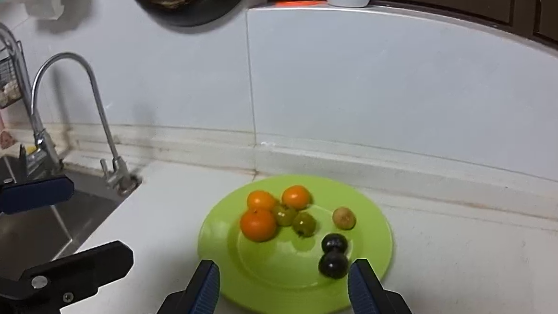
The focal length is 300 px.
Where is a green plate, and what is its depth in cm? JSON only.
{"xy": [272, 277], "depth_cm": 29.6}
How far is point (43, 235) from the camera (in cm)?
36.2
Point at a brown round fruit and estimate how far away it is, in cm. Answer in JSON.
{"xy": [345, 219], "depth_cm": 33.6}
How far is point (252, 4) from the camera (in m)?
0.34
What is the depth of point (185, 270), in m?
0.31
